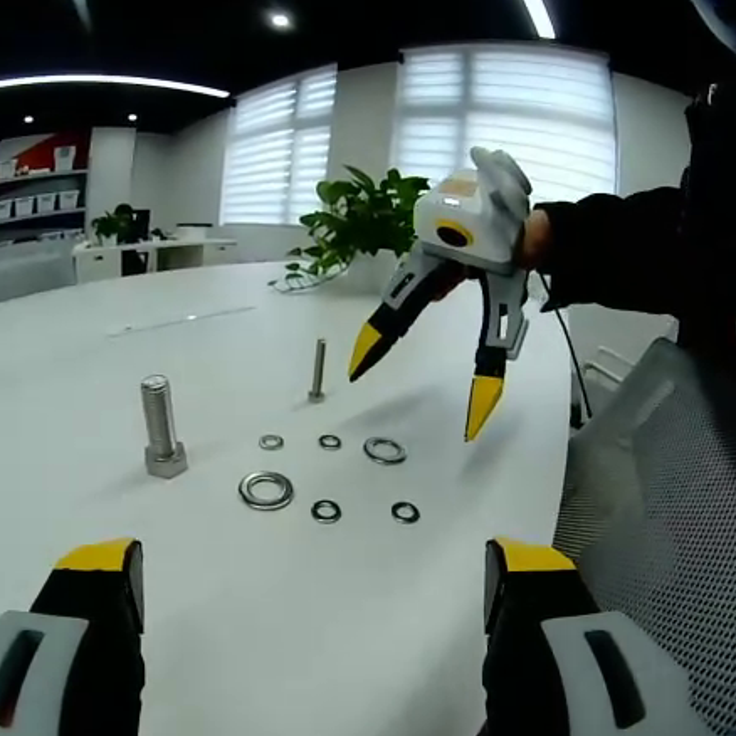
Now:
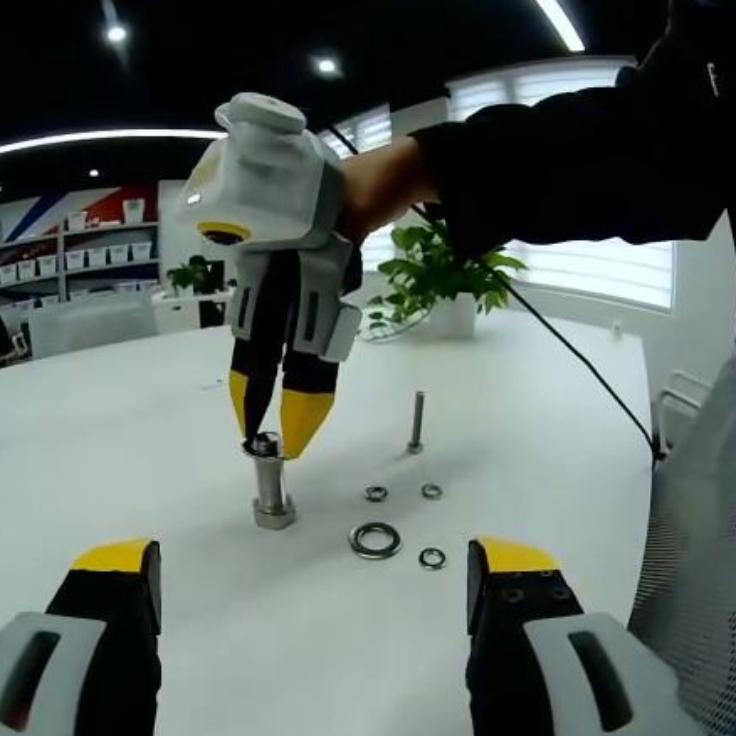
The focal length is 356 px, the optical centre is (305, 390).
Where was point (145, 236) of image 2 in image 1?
[73, 184]
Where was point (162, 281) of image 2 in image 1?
[86, 230]
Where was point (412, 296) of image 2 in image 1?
[332, 249]
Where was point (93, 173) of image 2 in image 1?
[27, 120]
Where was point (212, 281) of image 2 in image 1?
[136, 230]
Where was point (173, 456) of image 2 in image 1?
[75, 405]
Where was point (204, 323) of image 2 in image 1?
[125, 272]
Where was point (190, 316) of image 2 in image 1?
[112, 265]
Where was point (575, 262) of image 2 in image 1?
hidden
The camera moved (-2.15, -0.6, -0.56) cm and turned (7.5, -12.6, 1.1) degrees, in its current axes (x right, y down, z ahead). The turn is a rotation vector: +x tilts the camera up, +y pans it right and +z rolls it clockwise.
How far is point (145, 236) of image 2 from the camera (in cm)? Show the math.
Match in image 1: (73, 184)
Lens distortion: too large to triangulate
Estimated depth ≈ 473.8 cm
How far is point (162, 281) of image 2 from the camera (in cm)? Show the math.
Match in image 1: (86, 230)
Lens distortion: too large to triangulate
Estimated depth ≈ 504.7 cm
